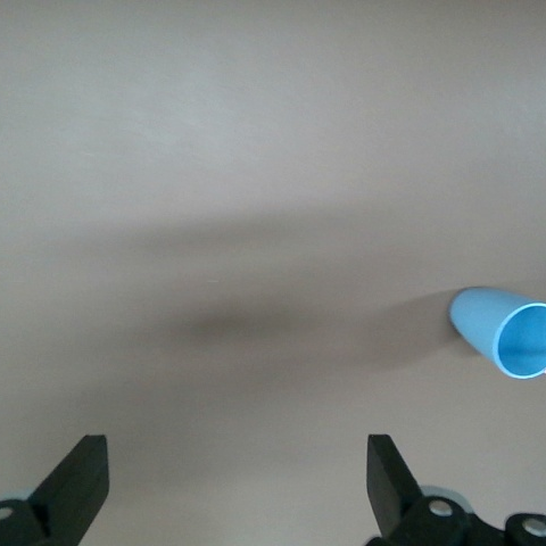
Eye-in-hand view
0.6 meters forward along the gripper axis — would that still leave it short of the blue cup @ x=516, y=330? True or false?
False

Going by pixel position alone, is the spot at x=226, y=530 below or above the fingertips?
Below

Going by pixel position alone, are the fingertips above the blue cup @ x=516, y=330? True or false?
False

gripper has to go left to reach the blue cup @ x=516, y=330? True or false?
False

